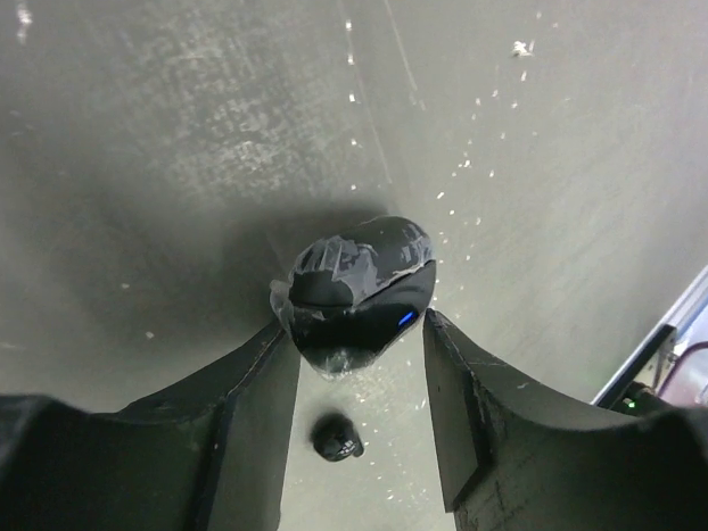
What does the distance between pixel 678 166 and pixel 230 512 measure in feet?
1.193

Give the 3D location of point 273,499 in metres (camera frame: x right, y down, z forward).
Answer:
(-0.020, 0.059, 0.112)

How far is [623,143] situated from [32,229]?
0.913ft

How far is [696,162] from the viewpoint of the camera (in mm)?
329

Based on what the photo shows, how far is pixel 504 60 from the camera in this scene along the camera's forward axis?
0.170m

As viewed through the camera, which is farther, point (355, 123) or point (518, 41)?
point (518, 41)

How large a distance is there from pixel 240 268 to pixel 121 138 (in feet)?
0.157

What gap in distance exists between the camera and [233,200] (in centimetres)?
12.5

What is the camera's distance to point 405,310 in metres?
0.129

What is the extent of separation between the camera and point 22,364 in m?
0.107

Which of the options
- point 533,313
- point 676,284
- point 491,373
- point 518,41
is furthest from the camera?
point 676,284

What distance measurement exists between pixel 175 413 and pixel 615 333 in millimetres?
373

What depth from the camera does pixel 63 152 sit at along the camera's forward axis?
0.098 meters

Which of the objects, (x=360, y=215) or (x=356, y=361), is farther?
(x=360, y=215)

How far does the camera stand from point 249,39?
11.2cm

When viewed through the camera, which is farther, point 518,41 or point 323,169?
point 518,41

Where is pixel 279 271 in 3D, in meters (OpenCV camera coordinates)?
(-0.024, 0.002, 0.142)

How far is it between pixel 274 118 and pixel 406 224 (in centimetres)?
5.1

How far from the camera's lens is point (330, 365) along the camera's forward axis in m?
0.122

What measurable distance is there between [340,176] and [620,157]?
19.8 cm

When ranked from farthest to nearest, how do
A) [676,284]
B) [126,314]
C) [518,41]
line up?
[676,284] → [518,41] → [126,314]

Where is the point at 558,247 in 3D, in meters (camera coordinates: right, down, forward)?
(0.114, -0.010, 0.246)

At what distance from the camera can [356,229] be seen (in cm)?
13.1
